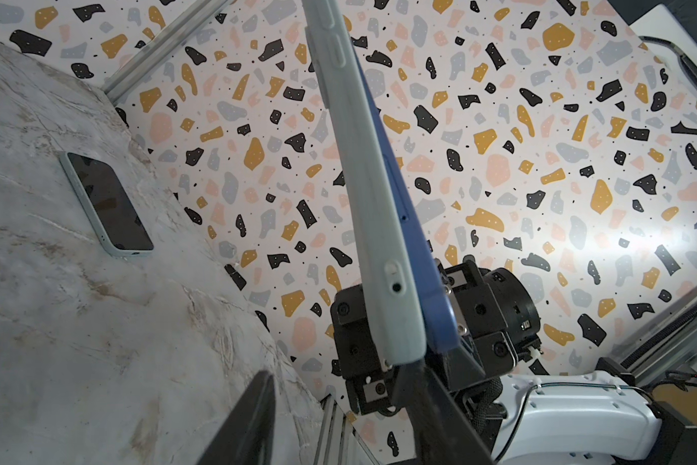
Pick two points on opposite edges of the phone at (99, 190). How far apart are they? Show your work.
True size ≈ 15.0 cm
Endpoints: (81, 155), (133, 255)
Size in pixels = √((133 − 81)² + (255 − 155)²) = 113 px
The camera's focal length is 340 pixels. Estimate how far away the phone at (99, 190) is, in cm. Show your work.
Distance = focal length × true size ÷ size in pixels = 340 × 15.0 ÷ 113 = 45.1 cm
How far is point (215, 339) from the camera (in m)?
0.471
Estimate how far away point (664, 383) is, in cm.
60.5
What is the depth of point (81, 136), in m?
0.503
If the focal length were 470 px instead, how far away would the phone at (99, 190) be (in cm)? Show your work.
Distance = focal length × true size ÷ size in pixels = 470 × 15.0 ÷ 113 = 62.4 cm
